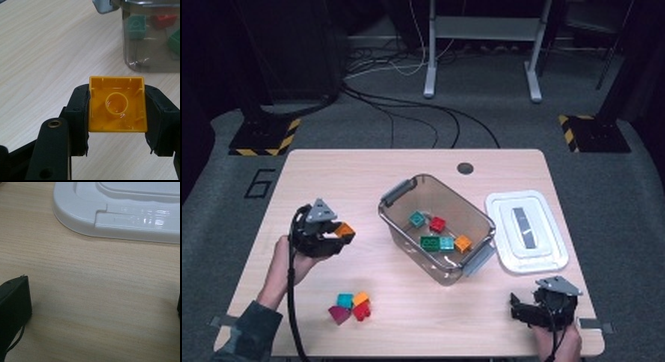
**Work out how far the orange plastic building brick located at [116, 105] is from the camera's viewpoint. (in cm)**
9.5 centimetres.

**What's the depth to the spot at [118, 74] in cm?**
24.9 centimetres.

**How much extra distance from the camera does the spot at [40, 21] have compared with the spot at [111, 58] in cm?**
6.4 centimetres.

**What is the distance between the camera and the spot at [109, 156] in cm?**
19.8 centimetres.

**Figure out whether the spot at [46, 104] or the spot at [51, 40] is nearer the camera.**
The spot at [46, 104].

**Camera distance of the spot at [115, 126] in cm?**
8.9 centimetres.

